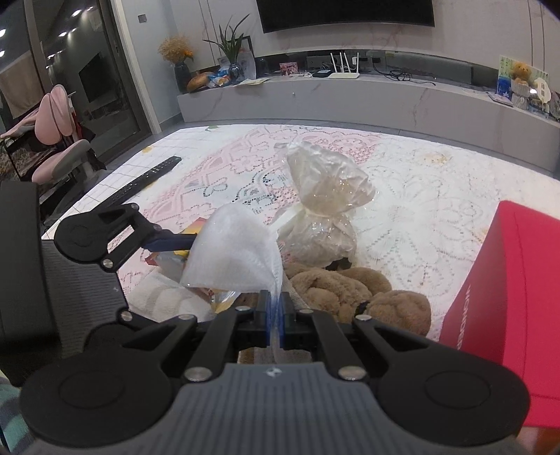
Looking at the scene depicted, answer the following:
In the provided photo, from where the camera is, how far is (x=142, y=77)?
1.914m

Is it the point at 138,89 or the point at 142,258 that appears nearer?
the point at 142,258

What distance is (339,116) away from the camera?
1.526 m

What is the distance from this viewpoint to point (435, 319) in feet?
0.576

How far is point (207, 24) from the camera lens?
164.3 centimetres

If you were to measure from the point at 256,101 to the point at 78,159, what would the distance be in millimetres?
1325

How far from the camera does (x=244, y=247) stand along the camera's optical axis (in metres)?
0.147

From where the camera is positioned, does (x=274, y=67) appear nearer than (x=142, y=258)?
No

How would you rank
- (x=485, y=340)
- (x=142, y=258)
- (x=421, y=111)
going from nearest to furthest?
1. (x=485, y=340)
2. (x=142, y=258)
3. (x=421, y=111)

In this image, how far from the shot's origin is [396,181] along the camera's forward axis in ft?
1.042

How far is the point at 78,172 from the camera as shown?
4.791 feet

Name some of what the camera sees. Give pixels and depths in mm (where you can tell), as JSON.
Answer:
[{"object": "lace tablecloth", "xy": [420, 195]}, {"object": "black remote", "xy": [143, 185], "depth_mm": 446}, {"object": "folded white cloth", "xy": [164, 298]}, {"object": "tied clear plastic bag", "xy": [325, 207]}, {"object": "red box", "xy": [507, 298]}, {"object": "thin white plastic bag", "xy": [234, 255], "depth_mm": 145}]

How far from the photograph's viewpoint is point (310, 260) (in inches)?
8.25

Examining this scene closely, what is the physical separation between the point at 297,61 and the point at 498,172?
1801mm

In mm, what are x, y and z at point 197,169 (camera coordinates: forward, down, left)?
(444, -119, 144)

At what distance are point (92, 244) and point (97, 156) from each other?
265.2cm

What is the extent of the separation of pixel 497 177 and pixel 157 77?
2.741 m

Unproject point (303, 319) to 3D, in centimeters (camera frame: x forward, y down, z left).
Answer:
(9.6, 3.1, -0.9)
